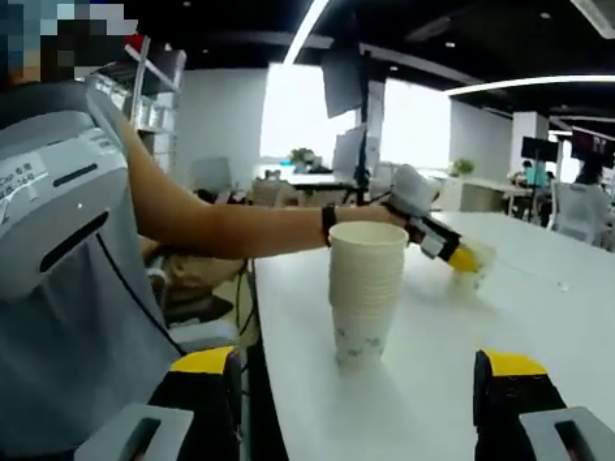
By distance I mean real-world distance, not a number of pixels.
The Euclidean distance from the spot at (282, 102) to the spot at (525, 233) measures 4.86 m.
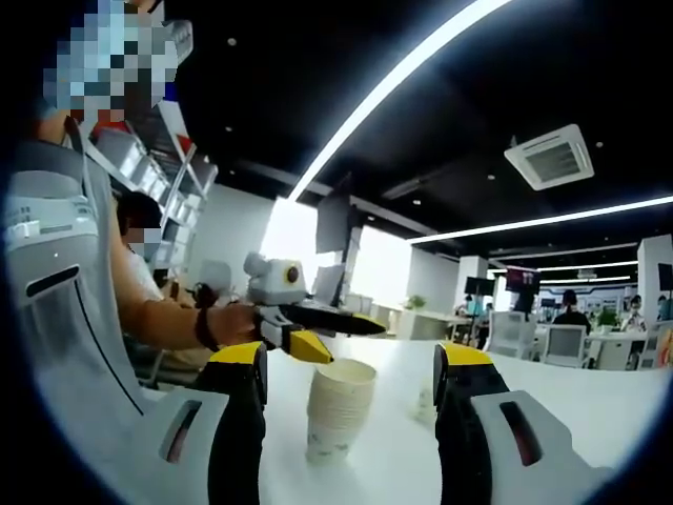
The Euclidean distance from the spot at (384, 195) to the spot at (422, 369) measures 4.03 m.
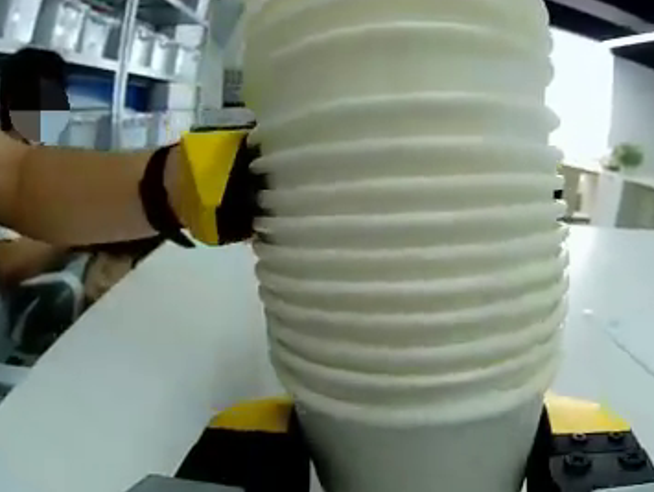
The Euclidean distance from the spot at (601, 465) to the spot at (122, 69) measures 2.41 m.
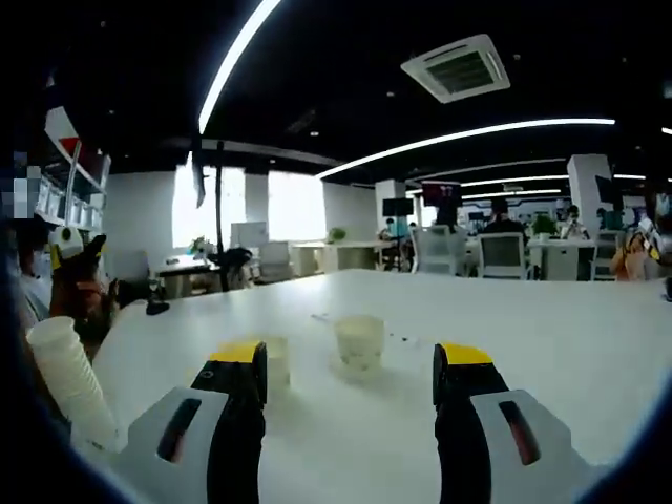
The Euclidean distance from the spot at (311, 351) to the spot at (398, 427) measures 0.22 m.
